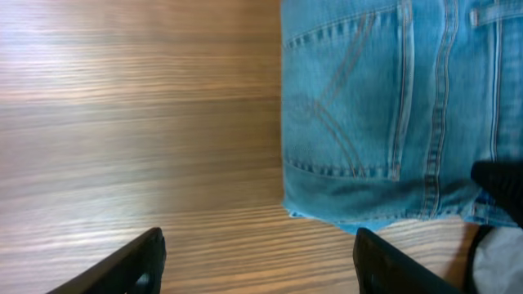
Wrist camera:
If I rotate the picture 270 degrees clockwise, is the gripper below or above the denim at column 402, row 68?
below
Where should a robot be, left or right of the denim at column 402, row 68, to pull it away from the side edge of the picture it's nearest?
left
